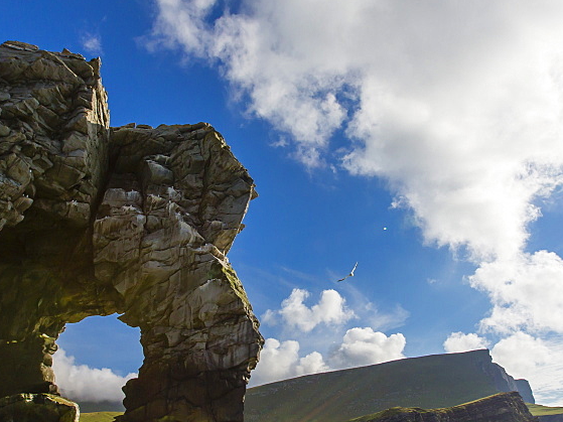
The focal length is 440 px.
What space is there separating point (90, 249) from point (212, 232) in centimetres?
1271

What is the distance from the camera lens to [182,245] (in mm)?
44708

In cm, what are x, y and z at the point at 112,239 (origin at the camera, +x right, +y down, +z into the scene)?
(-1661, 300, 4420)

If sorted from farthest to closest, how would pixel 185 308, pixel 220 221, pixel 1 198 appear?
1. pixel 220 221
2. pixel 185 308
3. pixel 1 198

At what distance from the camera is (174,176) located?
51.1 m

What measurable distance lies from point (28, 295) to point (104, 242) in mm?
12595

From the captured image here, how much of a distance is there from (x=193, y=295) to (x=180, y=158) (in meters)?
17.2

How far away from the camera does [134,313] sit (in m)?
45.5

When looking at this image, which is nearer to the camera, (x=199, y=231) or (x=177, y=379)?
(x=177, y=379)

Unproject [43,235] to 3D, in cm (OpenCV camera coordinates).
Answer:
(-2420, 271, 4610)

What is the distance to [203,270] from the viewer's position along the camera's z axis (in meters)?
43.8

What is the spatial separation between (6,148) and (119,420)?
2558cm

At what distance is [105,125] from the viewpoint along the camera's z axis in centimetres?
5017

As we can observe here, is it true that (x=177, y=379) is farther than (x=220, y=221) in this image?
No

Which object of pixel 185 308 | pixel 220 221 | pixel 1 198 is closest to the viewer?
pixel 1 198

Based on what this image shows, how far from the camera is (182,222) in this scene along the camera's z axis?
150ft

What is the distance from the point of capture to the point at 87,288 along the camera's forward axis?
167ft

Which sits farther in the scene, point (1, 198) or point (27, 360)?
point (27, 360)

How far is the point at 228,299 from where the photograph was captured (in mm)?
42949

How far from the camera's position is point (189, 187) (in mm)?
50658

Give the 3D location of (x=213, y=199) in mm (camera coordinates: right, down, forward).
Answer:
(-7783, -1011, 51386)

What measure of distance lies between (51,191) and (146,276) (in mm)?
11399

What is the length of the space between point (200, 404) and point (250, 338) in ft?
24.5
